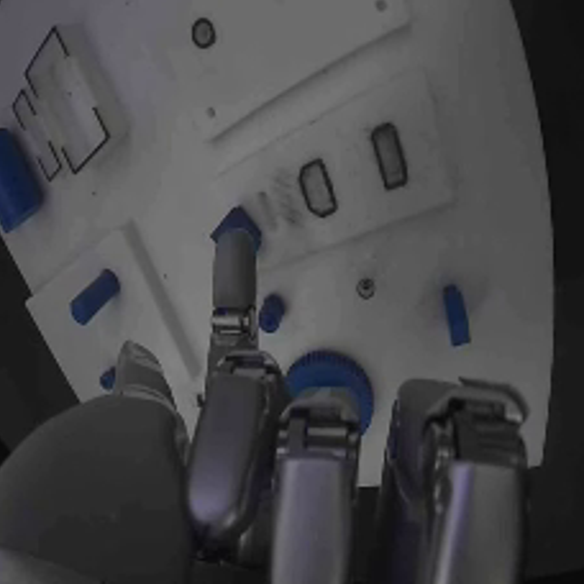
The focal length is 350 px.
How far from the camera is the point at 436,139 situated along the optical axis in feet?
0.488

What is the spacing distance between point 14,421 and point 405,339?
0.493m

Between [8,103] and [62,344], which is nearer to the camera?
[8,103]

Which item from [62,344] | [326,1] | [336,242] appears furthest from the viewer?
[62,344]

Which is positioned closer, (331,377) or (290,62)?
(290,62)

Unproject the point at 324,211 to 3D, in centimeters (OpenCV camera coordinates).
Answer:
(1.6, -3.1, 17.2)

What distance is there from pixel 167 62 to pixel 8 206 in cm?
13.7

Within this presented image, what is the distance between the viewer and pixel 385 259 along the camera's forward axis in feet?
0.598

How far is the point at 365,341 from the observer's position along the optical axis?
0.665 feet

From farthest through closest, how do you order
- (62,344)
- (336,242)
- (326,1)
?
(62,344)
(336,242)
(326,1)

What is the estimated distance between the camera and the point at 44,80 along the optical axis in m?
0.153

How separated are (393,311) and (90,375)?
232mm

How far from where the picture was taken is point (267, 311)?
19.6cm

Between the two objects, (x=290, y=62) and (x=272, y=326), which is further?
(x=272, y=326)

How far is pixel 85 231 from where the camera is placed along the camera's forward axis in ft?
0.695

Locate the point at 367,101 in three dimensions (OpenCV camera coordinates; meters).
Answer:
(0.036, -0.066, 0.149)

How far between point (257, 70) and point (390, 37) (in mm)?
60

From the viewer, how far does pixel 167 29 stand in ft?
0.490

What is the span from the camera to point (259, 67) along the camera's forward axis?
0.150m

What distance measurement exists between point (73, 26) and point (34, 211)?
0.382ft

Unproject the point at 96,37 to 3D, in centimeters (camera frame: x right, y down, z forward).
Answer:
(-9.9, -12.2, 15.9)

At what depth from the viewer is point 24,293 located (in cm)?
25.8

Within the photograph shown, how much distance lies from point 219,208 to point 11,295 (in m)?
0.248
